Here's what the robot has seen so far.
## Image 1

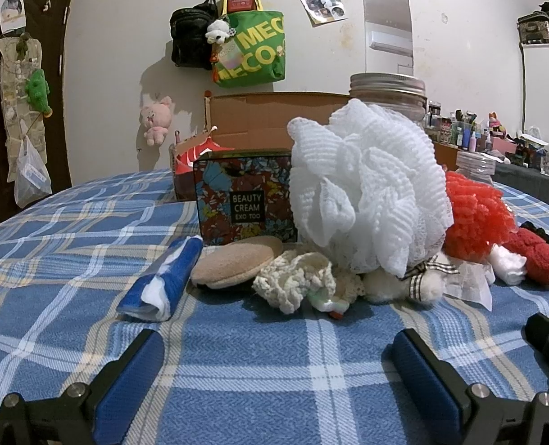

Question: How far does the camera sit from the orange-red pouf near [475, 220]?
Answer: 5.4 in

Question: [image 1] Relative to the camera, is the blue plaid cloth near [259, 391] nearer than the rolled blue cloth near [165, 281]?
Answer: Yes

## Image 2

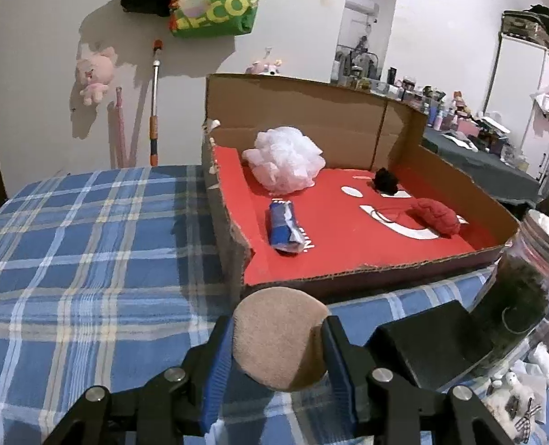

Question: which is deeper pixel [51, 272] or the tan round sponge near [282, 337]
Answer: Pixel [51, 272]

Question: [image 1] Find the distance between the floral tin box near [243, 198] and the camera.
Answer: 7.1 in

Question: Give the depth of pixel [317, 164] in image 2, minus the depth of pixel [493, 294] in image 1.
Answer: 8.4 in

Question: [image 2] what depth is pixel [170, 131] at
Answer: 46.1 in

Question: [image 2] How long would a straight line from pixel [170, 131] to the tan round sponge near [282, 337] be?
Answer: 49.5 in

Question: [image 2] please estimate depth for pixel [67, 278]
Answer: 7.1 in

